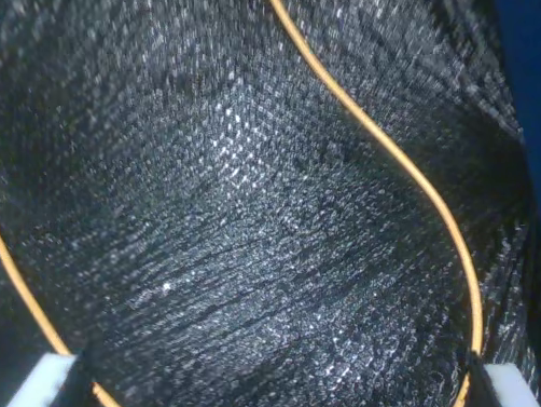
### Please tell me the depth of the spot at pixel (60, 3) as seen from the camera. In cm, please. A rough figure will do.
53

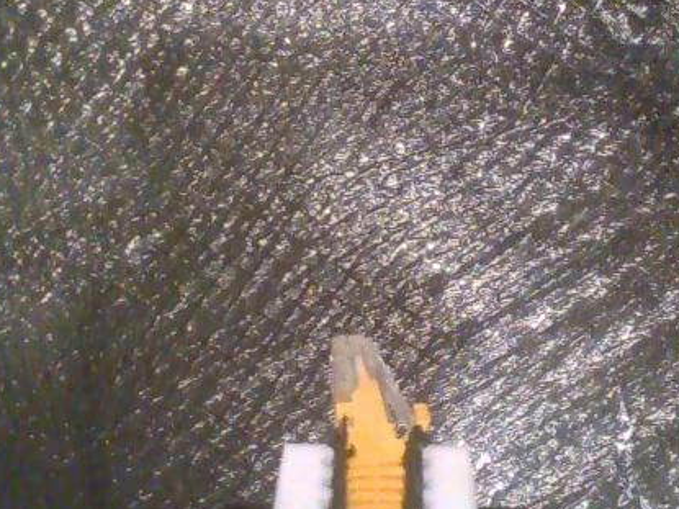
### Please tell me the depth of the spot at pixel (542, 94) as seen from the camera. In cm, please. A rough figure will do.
32

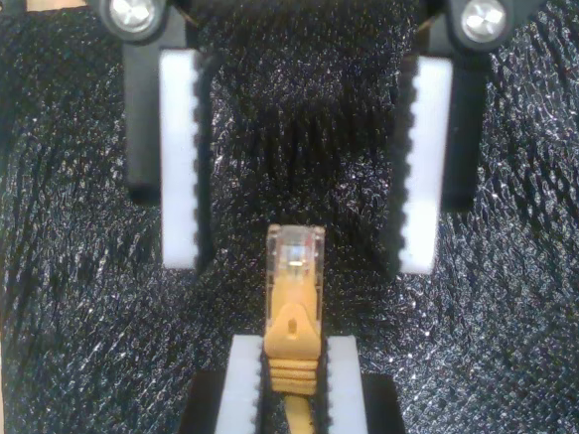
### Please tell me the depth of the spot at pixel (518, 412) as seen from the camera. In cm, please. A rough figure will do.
37

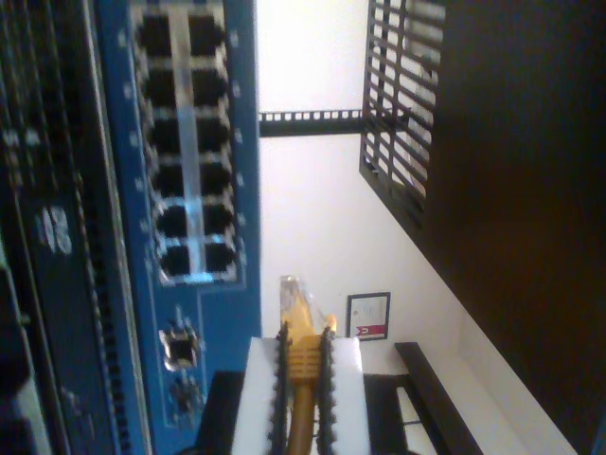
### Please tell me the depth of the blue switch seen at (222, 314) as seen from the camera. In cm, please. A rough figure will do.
21

